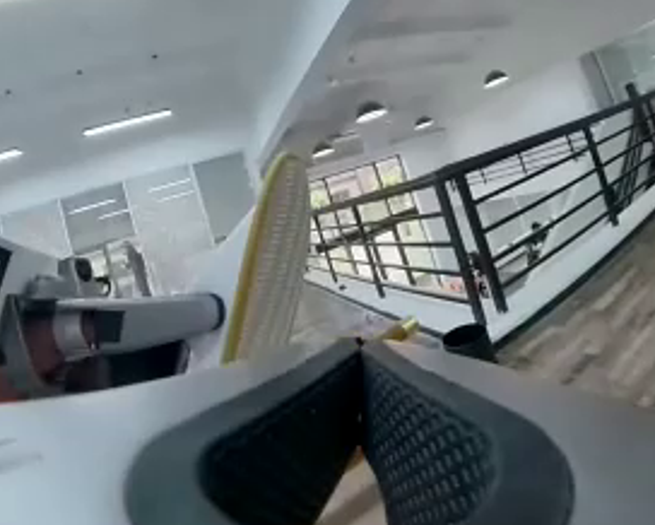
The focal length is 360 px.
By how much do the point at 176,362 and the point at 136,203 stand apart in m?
5.957

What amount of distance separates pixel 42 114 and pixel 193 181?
264.4 cm

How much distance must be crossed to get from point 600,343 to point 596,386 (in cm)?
31.2

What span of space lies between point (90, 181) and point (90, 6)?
2.995 meters

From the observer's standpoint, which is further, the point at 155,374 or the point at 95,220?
the point at 95,220

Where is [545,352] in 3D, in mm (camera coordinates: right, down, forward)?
(1033, 488, 1623)

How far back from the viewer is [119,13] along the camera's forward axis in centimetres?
298.6

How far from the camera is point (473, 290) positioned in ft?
6.320

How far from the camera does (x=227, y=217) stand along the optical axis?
583.8cm

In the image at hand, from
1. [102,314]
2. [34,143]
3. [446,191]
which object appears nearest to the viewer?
[102,314]

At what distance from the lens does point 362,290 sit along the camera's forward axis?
11.795ft

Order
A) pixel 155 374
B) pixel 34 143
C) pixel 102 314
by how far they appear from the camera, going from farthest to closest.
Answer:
pixel 34 143
pixel 155 374
pixel 102 314

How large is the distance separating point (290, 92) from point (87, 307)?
3526mm

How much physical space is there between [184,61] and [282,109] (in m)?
2.050

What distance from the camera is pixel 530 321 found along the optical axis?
1.916 metres

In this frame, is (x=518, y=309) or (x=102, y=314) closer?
(x=102, y=314)

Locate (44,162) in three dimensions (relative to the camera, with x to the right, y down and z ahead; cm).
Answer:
(-449.8, -128.6, 486.2)

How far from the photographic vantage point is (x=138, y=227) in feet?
17.801

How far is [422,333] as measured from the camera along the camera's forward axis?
240.1cm

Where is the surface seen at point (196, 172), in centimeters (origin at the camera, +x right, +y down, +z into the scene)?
(-215.5, -138.4, 562.7)

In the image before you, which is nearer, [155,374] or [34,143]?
[155,374]

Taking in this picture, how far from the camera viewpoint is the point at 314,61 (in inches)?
100.11

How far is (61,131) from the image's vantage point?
4.852 m
